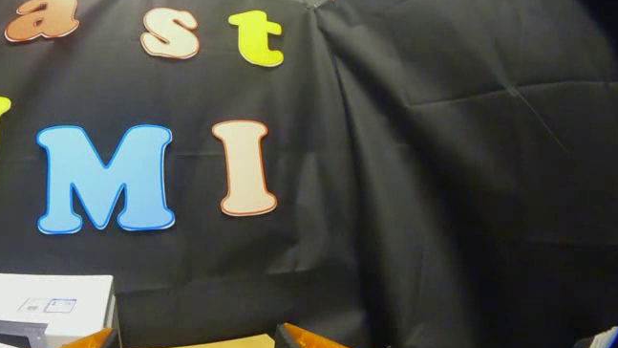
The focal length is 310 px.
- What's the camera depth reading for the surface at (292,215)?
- around 0.866 meters
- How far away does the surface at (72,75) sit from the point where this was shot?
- around 0.574 meters
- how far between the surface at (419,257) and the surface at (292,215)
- around 0.390 meters
